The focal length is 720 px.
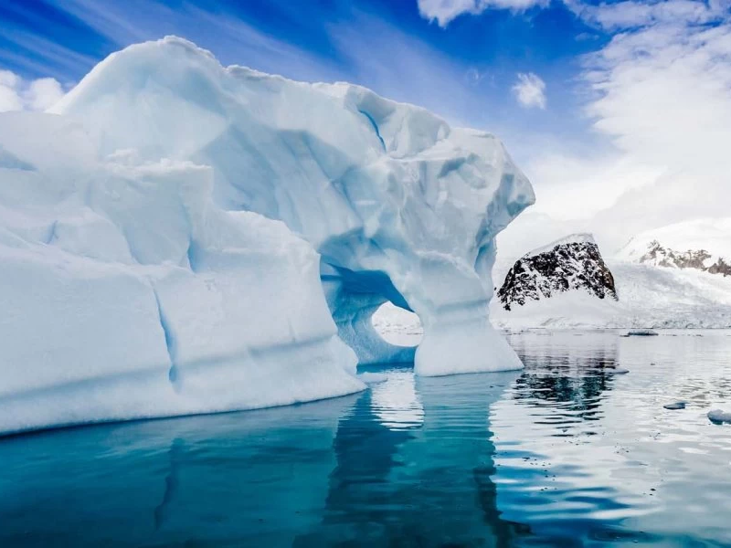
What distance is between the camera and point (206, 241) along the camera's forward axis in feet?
44.2

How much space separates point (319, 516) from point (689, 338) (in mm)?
41629

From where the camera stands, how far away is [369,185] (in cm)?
1899

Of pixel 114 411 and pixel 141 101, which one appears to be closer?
pixel 114 411

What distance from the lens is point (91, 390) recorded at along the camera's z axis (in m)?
10.7

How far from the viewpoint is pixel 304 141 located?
18.4m

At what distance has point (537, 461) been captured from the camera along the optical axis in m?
7.71

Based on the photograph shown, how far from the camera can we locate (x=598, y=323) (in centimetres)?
6036

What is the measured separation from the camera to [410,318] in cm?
5969

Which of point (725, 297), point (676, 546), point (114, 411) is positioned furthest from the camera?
point (725, 297)

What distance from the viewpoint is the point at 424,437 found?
9.66 metres

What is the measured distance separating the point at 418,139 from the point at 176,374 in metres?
11.3

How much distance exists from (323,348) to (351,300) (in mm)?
9697

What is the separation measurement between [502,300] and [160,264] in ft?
171

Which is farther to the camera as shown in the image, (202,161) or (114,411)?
(202,161)

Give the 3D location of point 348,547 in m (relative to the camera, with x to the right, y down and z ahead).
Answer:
(-0.11, 1.87, 4.93)

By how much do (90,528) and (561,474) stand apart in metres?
4.25

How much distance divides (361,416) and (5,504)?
6239 millimetres

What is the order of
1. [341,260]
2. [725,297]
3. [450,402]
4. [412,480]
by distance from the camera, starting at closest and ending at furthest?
[412,480], [450,402], [341,260], [725,297]

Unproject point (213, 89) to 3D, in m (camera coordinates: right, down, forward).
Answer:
(-3.54, -4.34, 17.16)

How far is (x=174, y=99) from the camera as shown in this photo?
56.7ft

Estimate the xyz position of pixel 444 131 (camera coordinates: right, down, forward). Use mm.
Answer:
(2404, -4294, 21635)

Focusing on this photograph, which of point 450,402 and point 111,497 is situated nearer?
point 111,497
